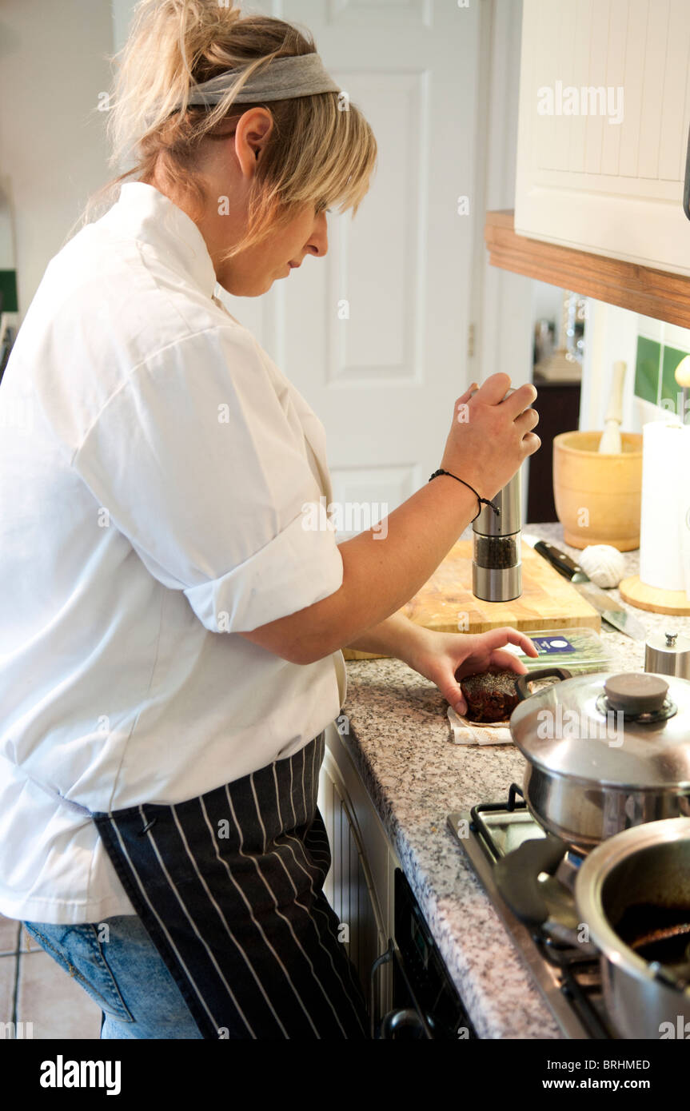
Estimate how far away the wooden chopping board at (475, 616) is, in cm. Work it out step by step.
Opposite edges: (402, 611), (600, 619)
Physical size parallel to the image plane ≈ 28.1 cm
Size in pixels = √((600 - 402)² + (619 - 611)²) = 198 px
Focal length ≈ 1050 px
Depth = focal length · physical size / size in pixels = 1050 · 28.1 / 198 = 149.0 cm
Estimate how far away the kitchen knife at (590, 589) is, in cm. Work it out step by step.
Opposite edges: (529, 535), (642, 640)
Physical size parallel to the image plane ≈ 24.0 cm
Size in pixels = √((642 - 529)² + (640 - 535)²) = 154 px
Depth = focal length · physical size / size in pixels = 1050 · 24.0 / 154 = 163.6 cm
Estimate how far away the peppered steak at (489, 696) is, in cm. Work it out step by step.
Opposite edges: (463, 695), (518, 695)
Physical size parallel to the image plane ≈ 6.5 cm
Size in pixels = 518 - 463 = 55 px
Depth = focal length · physical size / size in pixels = 1050 · 6.5 / 55 = 124.1 cm
